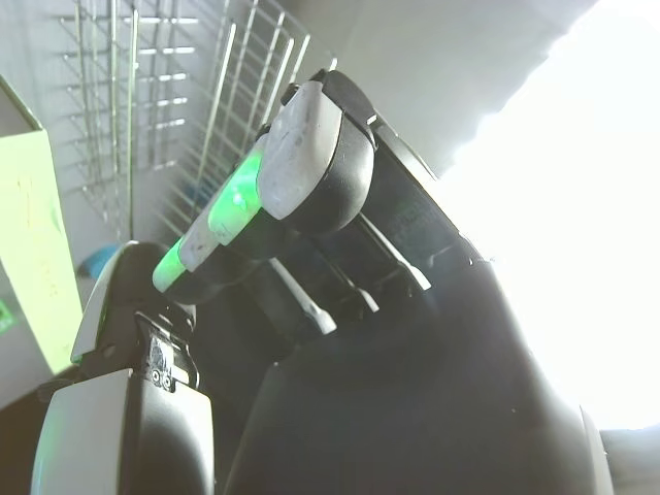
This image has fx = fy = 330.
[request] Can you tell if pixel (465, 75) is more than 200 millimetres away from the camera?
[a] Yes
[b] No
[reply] a
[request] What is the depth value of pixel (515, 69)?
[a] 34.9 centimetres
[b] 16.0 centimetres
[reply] a
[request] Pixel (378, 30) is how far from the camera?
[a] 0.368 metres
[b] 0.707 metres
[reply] a
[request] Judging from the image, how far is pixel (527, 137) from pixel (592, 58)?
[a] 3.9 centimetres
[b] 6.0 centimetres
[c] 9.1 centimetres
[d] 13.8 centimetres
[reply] c
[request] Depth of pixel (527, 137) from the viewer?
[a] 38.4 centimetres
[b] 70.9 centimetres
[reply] a
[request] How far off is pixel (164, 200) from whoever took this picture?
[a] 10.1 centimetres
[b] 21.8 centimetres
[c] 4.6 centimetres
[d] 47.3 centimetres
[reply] d
